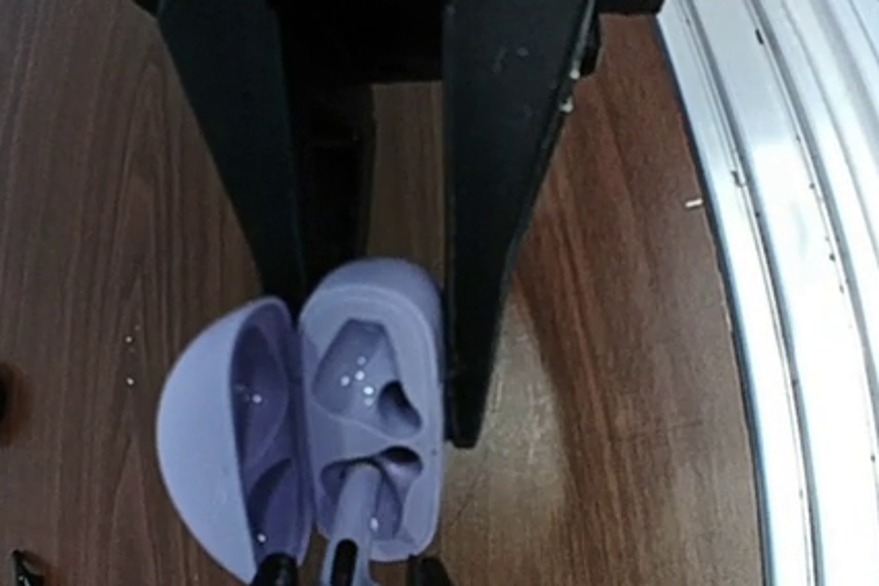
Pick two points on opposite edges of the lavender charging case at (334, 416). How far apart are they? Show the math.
Real size ≈ 4.1 cm
Endpoints: (157, 443), (441, 401)
Apparent size = sqrt((441 - 157)^2 + (443 - 401)^2) = 287 px
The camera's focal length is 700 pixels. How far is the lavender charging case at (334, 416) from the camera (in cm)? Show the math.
Distance = focal length * real size / apparent size = 700 * 4.1 / 287 = 10.0 cm
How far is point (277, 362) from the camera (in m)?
0.097
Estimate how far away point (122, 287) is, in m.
0.357
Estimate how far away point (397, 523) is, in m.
0.102
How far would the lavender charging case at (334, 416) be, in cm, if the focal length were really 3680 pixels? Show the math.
Distance = focal length * real size / apparent size = 3680 * 4.1 / 287 = 52.6 cm
